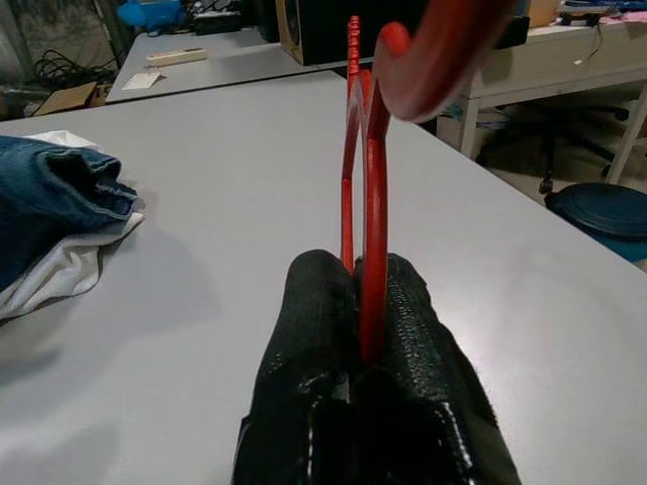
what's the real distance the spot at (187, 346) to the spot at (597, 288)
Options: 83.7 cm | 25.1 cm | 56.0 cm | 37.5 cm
25.1 cm
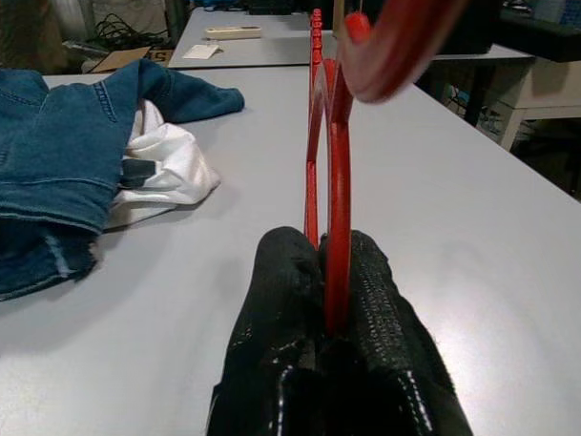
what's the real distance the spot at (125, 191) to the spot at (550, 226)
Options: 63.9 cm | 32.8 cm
32.8 cm
